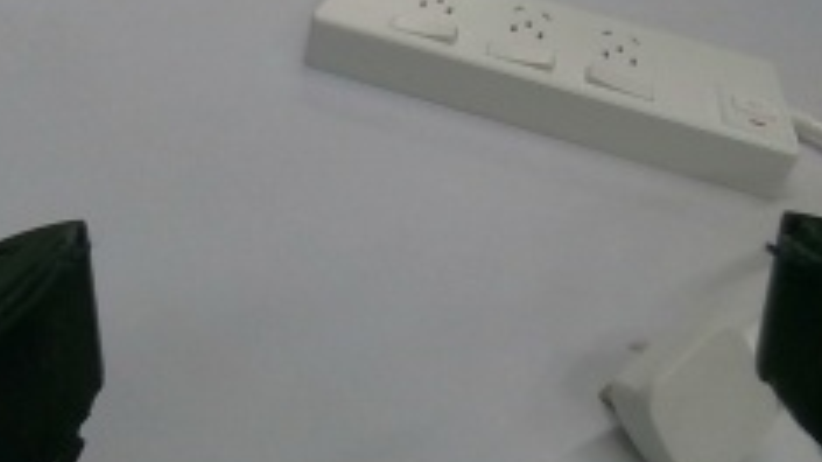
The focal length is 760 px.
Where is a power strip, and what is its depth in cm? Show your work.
Pixel: (652, 96)
Endpoints: (324, 3), (795, 138)
Apparent size = √((795 - 324)² + (138 - 3)²) = 490 px
Physical size ≈ 20.9 cm
Distance from the camera = focal length · physical size / apparent size = 760 · 20.9 / 490 = 32.4 cm
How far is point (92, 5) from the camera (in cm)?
36.2
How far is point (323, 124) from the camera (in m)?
0.315
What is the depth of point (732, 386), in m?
0.196
